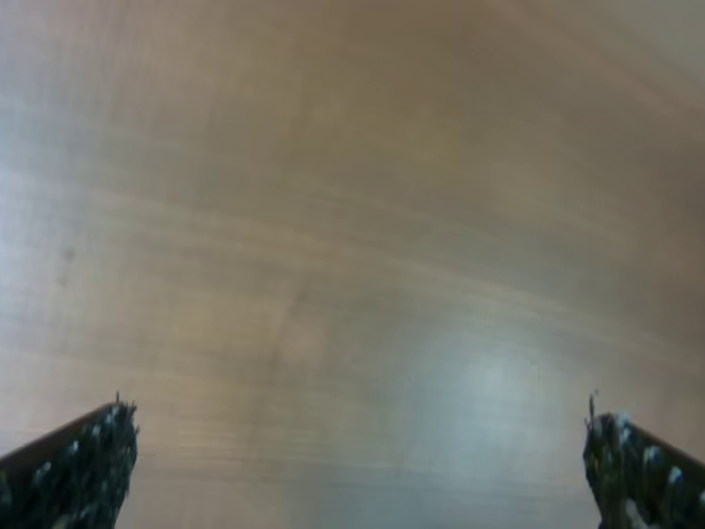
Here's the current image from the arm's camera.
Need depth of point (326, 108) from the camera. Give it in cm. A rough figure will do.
31 cm.

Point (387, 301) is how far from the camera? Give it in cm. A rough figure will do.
32 cm.

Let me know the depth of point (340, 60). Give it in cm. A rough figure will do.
31 cm.

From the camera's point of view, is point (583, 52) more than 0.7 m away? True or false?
False.

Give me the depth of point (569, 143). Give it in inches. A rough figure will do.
15 in.

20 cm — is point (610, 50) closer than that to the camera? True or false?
False.

